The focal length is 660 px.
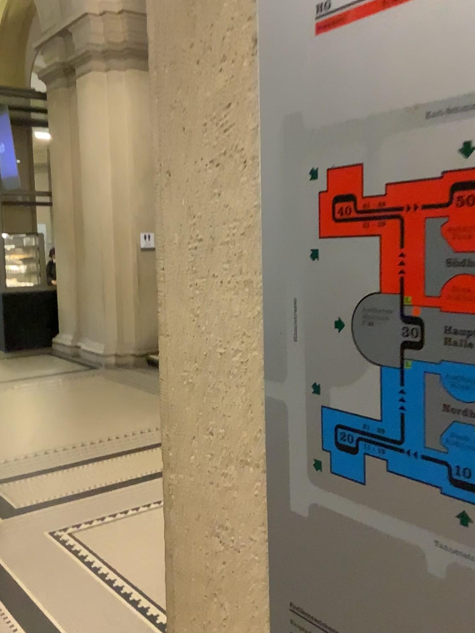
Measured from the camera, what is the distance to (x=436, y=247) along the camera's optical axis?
17.7 inches

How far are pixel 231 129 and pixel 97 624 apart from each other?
275cm

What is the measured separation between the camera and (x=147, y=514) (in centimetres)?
393

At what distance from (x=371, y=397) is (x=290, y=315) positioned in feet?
0.33

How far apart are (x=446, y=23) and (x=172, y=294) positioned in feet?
1.31

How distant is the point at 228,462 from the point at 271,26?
0.42 m

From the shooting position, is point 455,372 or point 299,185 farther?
point 299,185

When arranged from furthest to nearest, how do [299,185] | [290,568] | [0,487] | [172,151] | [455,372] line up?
[0,487] > [172,151] > [290,568] > [299,185] > [455,372]

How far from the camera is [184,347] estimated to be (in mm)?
721

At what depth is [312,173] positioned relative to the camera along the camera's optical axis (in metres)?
0.54

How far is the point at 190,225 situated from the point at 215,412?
0.20 meters

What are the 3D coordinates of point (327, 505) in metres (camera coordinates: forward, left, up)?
(0.55, -0.07, -0.16)

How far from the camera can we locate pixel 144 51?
1034 millimetres

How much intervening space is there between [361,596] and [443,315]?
24cm

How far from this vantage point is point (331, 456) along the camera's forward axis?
548mm

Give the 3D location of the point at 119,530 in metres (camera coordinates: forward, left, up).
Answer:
(3.74, 0.66, -1.20)

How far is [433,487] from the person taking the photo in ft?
1.53

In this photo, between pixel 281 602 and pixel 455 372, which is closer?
pixel 455 372

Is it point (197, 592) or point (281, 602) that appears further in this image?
point (197, 592)

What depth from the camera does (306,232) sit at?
0.55 m

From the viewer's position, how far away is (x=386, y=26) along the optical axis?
0.47 m

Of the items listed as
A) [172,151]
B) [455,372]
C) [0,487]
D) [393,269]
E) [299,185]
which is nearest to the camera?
[455,372]

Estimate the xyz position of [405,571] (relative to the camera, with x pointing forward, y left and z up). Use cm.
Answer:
(50, -12, -19)
